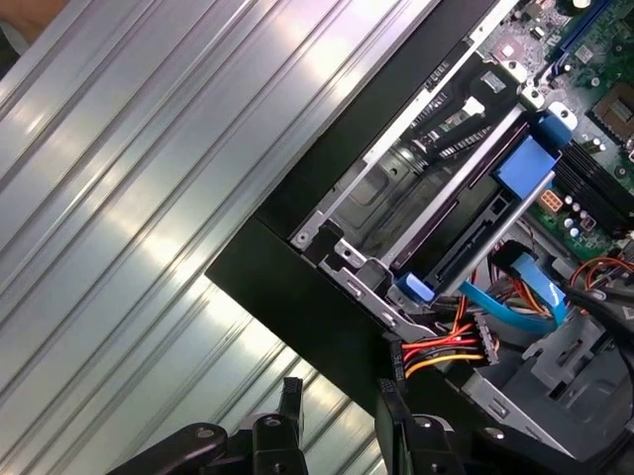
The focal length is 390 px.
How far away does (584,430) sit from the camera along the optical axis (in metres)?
0.257

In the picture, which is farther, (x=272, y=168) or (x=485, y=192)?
(x=272, y=168)

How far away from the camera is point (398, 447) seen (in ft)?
0.360

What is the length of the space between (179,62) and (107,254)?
0.182 meters

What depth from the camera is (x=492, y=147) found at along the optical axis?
199mm

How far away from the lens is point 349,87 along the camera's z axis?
0.349 metres

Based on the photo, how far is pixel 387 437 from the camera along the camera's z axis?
0.118 meters

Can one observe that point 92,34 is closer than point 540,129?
No

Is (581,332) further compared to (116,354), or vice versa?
(116,354)

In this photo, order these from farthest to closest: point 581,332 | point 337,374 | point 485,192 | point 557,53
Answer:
point 557,53, point 581,332, point 485,192, point 337,374

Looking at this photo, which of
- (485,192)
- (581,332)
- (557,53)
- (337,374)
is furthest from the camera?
(557,53)

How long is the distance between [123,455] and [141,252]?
186mm

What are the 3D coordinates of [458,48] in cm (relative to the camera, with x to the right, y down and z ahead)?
(6.6, -9.0, 18.1)

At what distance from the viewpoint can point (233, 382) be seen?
35.5 cm

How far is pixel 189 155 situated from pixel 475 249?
25.5cm

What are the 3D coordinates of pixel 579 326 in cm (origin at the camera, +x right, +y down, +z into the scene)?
(20.5, 6.5, 30.3)

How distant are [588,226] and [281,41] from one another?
12.36 inches

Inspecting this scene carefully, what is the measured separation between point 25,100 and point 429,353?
38.5 cm

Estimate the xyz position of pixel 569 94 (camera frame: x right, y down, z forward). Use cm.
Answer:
(22.0, -13.0, 33.8)

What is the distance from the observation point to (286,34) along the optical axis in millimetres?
345

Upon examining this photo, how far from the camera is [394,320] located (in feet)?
0.609

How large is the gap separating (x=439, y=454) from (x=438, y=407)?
9.9cm

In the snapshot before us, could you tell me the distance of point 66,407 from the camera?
0.351m
